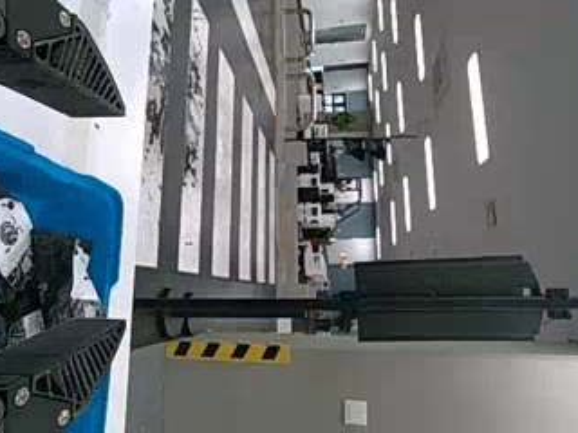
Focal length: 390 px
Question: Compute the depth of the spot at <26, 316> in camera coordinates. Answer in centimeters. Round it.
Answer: 39cm.

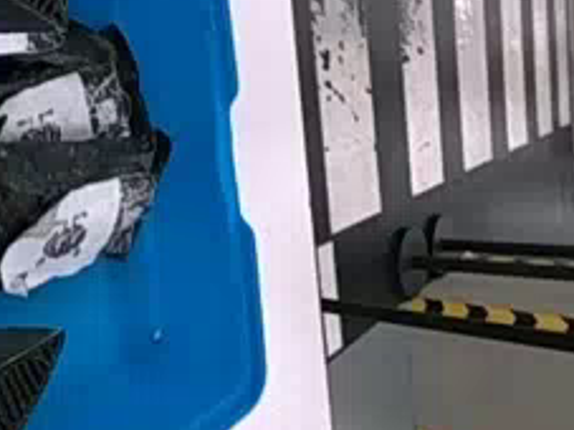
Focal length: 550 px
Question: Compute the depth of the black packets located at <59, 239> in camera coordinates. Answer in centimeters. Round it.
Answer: 26cm.

